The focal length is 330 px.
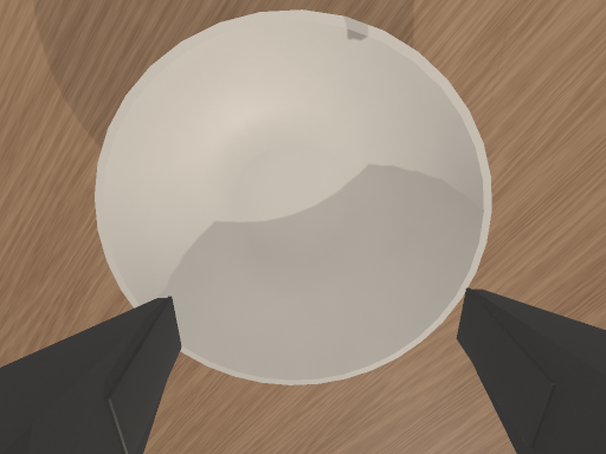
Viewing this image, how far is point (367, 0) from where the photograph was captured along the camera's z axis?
134mm

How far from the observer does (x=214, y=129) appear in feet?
0.460

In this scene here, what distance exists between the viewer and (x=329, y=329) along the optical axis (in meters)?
0.166

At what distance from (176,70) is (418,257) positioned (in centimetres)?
12.4

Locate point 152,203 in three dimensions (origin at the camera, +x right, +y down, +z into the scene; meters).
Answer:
(-0.064, -0.010, 0.141)

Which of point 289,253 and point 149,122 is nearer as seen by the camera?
point 149,122

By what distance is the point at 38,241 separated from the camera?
0.170 m

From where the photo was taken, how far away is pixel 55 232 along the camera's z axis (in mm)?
168

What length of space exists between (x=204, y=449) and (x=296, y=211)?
0.602 feet

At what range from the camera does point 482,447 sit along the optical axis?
0.227m

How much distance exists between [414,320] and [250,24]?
0.437 ft

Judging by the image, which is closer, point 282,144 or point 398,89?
point 398,89

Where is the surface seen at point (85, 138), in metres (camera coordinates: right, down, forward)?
(-0.100, -0.041, 0.152)

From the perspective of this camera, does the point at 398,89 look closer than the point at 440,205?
Yes

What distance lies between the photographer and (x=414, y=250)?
6.08 inches

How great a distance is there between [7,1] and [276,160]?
0.124 m

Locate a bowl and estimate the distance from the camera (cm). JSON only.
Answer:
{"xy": [295, 195], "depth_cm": 15.8}

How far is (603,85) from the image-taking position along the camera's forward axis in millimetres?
146
